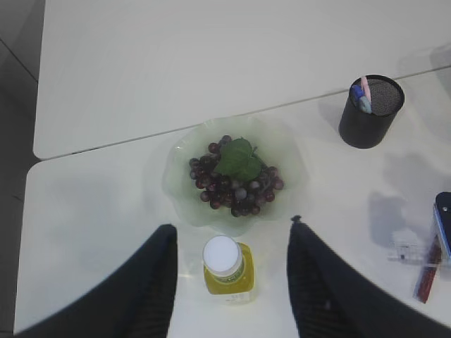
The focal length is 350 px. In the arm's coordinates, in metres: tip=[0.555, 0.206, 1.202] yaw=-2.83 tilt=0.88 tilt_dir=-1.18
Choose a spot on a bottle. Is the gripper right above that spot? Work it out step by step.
Bottle: at (226, 272)
Spot straight below the gripper: (256, 327)
Error right in the image ≈ -0.026 m
Error up in the image ≈ 0.039 m
Image right, in the arm's axes = (cos(yaw), sin(yaw)) = (cos(-2.83), sin(-2.83)) = (-0.952, -0.307)
Image up, in the arm's axes = (-sin(yaw), cos(yaw)) = (0.307, -0.952)
Move = error right × image right + error up × image up = -0.026 × (-0.952, -0.307) + 0.039 × (0.307, -0.952) = (0.037, -0.029) m
Target = tip + move = (0.555, 0.206) + (0.037, -0.029) = (0.592, 0.177) m
Length of the move = √(0.037² + (-0.029)²) = 0.047 m
Lined up (within 0.02 m)? 0.047 ≥ 0.02, so no
